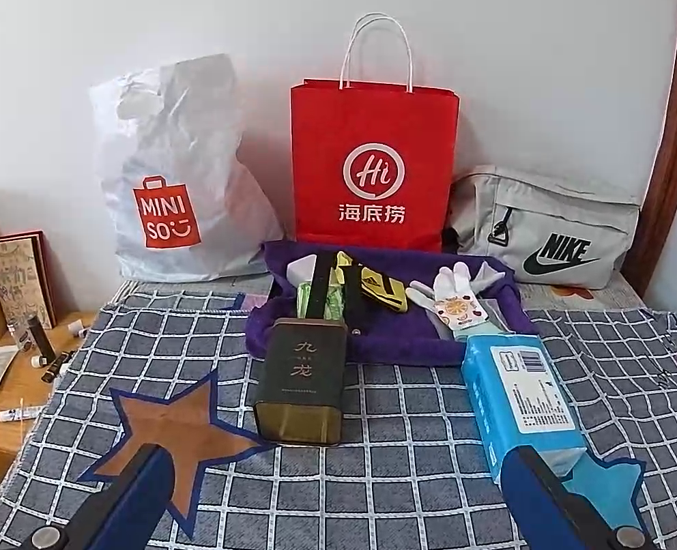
pixel of the grey Nike bag: 546,237
farther from viewpoint the blue tissue pack vs pixel 471,26: pixel 471,26
camera-to-pixel 92,266 distance: 30.6in
